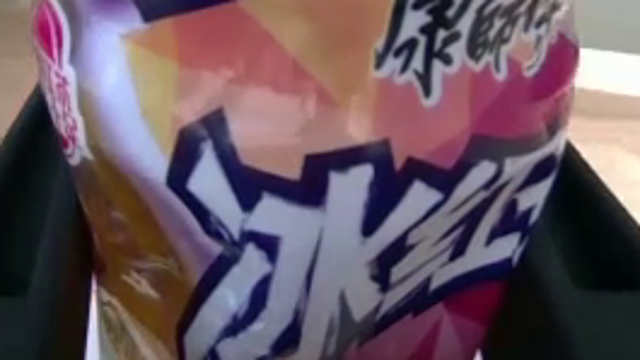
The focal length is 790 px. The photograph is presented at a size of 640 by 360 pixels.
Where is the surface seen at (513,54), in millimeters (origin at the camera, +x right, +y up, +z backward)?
(16, 11, -70)

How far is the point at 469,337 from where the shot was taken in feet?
0.30

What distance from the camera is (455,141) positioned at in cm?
7.2

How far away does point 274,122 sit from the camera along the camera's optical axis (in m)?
0.07

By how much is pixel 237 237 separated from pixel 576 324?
0.107ft

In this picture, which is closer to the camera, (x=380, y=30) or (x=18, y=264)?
(x=380, y=30)

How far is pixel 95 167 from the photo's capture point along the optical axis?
0.253 ft

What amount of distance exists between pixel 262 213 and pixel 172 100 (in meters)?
0.01

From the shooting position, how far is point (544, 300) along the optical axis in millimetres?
83

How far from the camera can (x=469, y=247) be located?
3.20 inches

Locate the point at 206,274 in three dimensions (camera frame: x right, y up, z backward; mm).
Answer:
(-11, -9, -78)

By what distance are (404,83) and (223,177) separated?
0.02m

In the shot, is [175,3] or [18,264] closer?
[175,3]

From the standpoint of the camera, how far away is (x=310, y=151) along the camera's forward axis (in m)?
0.07

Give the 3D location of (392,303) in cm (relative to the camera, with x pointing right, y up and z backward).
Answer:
(0.7, -1.2, -8.1)

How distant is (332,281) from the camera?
77mm

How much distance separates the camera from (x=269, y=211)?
72 millimetres
